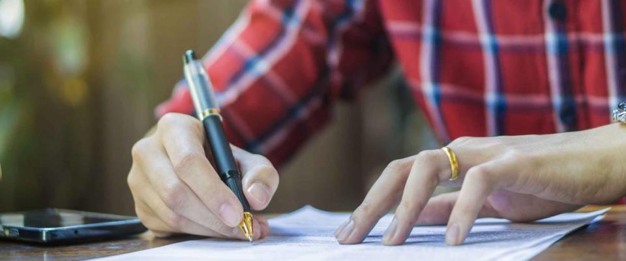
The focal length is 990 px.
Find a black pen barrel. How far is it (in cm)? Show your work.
Pixel: (224, 157)
Opposite edges: (208, 115), (245, 211)
Apparent size = √((245 − 208)² + (211 − 115)²) = 103 px
Actual size ≈ 6.7 cm
Distance from the camera = focal length × actual size / apparent size = 990 × 6.7 / 103 = 64.4 cm
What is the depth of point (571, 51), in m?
0.895
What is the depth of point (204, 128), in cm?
66.7
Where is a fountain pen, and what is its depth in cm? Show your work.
Pixel: (216, 134)
Opposite edges: (187, 51), (251, 241)
Apparent size = √((251 − 187)² + (241 − 51)²) = 200 px
Actual size ≈ 13.5 cm
Distance from the camera = focal length × actual size / apparent size = 990 × 13.5 / 200 = 66.8 cm
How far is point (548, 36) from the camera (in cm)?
89.9
